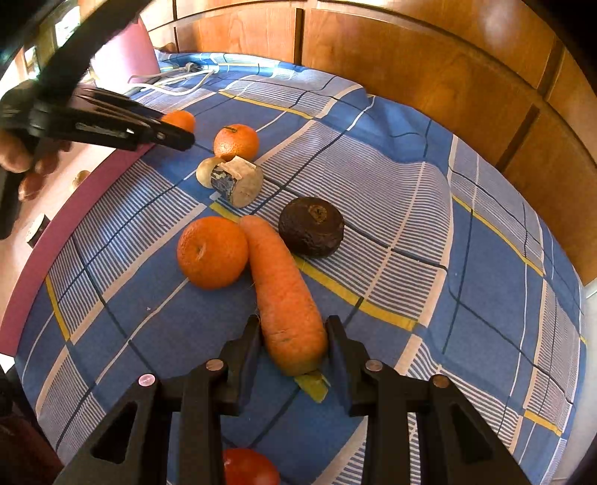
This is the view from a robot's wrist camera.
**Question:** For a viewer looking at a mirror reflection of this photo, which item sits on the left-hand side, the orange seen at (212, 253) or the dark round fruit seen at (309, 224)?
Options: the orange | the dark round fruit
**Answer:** the dark round fruit

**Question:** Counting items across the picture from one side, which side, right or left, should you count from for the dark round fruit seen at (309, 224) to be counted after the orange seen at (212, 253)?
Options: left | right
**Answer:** left

